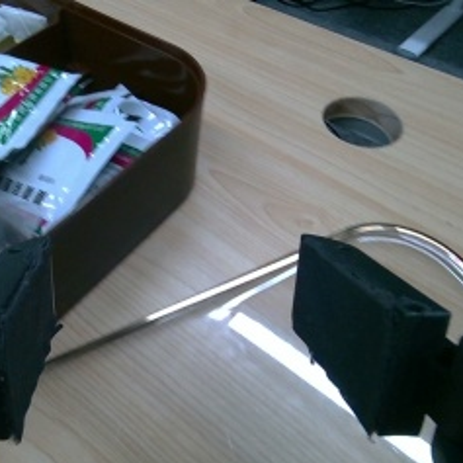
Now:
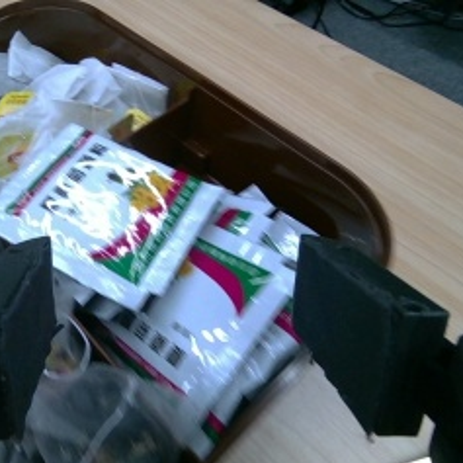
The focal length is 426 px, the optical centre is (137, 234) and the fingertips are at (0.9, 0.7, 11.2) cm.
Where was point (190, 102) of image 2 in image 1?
[61, 22]
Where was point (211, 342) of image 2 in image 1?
[68, 181]
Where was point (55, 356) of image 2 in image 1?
out of view
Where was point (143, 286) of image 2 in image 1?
[9, 144]
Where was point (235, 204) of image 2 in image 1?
[100, 95]
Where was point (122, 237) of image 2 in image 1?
out of view
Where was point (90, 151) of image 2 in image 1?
out of view
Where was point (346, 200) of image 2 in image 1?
[183, 76]
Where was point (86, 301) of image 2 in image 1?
out of view
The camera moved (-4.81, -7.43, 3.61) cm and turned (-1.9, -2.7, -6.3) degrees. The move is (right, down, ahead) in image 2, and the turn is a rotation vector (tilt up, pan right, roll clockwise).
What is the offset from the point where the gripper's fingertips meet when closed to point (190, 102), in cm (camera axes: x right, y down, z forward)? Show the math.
Match in image 1: (61, 22)
Lens distortion: small
Corrected for the turn = (61, 22) rotated by (1.9, 2.7, 6.3) degrees = (105, -1)
Shift in y = -1 - 102 = -103 px
Pixels from centre = -1 - 234 = -235 px
Depth = (focal length · move down - pixels from centre · move ahead) / shift = (426 · (-7.43) - (-235) · 3.61) / (-103) = (-3165.18 - (-848.35)) / (-103) = -2316.83 / (-103) = 22.5 cm
Right of the camera = (x - centre x) · depth / focal length = (190 - 137) · 22.5 / 426 = 2.8 cm
Down from the camera = (y - centre y) · depth / focal length = (102 - 234) · 22.5 / 426 = -7.0 cm
Offset = (right, down, depth) - fingertips = (2.8, -7.0, 22.5) - (0.9, 0.7, 11.2) = (1.9, -7.7, 11.3) cm
Would the fingertips close on that exact spot? no
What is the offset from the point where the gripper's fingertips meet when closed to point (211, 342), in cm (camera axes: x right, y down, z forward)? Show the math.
Match in image 1: (68, 181)
Lens distortion: small
Corrected for the turn = (68, 181) rotated by (1.9, 2.7, 6.3) degrees = (95, 161)
Shift in y = 161 - 342 = -181 px
Pixels from centre = 161 - 234 = -73 px
Depth = (focal length · move down - pixels from centre · move ahead) / shift = (426 · (-7.43) - (-73) · 3.61) / (-181) = (-3165.18 - (-263.53)) / (-181) = -2901.65 / (-181) = 16.0 cm
Right of the camera = (x - centre x) · depth / focal length = (211 - 137) · 16.0 / 426 = 2.8 cm
Down from the camera = (y - centre y) · depth / focal length = (342 - 234) · 16.0 / 426 = 4.1 cm
Offset = (right, down, depth) - fingertips = (2.8, 4.1, 16.0) - (0.9, 0.7, 11.2) = (1.9, 3.4, 4.8) cm
Would the fingertips close on that exact spot? no
